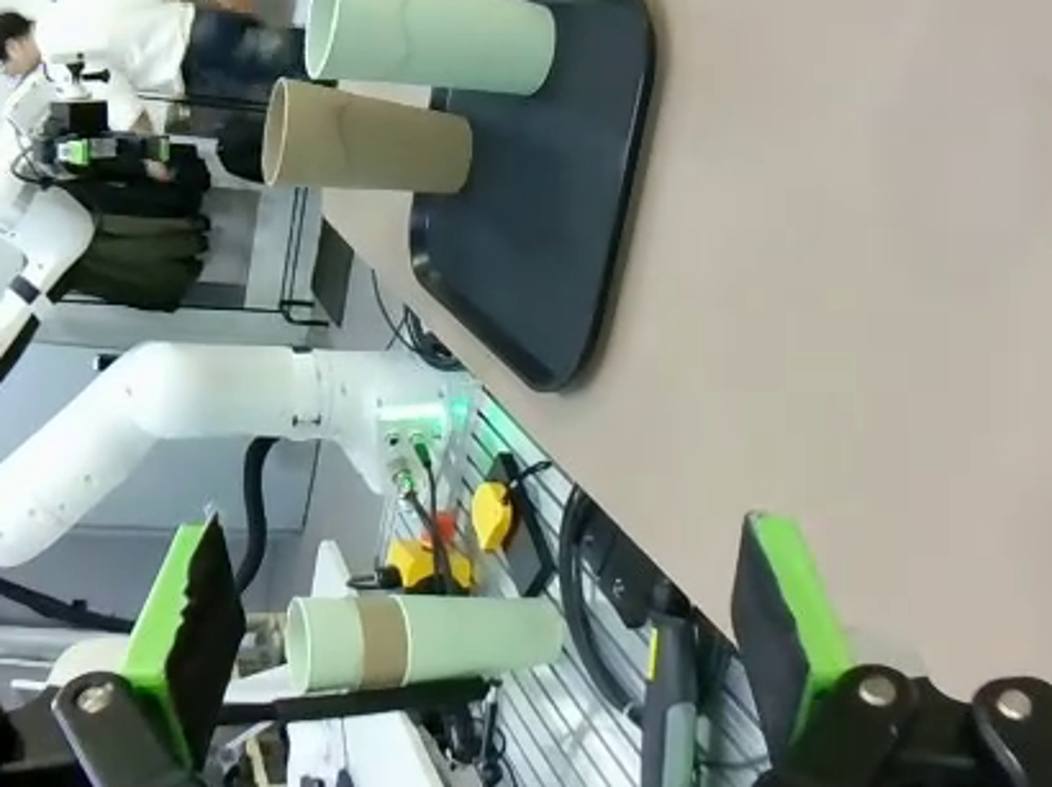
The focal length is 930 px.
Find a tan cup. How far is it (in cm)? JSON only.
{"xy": [329, 139], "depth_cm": 68.9}
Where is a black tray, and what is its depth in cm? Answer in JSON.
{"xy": [517, 255], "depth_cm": 66.0}
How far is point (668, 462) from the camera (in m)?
0.474
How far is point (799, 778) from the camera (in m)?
0.080
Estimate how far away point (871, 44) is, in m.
0.358
